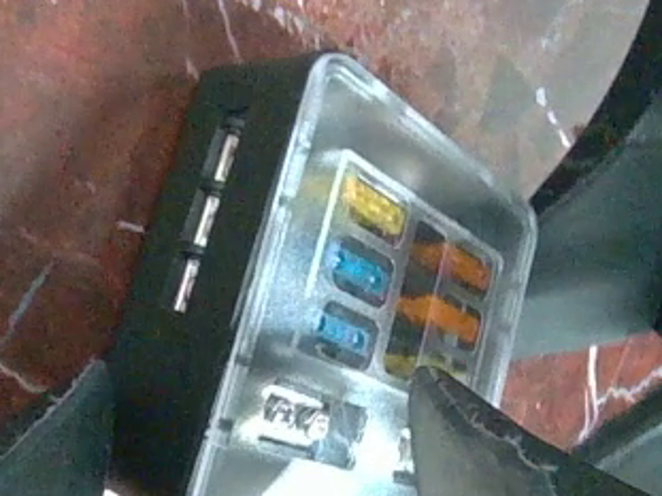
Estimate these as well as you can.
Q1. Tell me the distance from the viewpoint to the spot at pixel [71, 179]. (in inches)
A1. 5.8 in

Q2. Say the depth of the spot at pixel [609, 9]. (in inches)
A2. 11.8 in

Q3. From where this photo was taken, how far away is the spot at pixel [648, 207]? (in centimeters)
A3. 22.2 cm

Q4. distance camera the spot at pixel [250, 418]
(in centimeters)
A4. 13.8 cm

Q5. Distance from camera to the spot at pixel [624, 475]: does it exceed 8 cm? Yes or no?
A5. Yes

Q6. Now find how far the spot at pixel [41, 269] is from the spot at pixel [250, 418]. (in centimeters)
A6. 4.6 cm

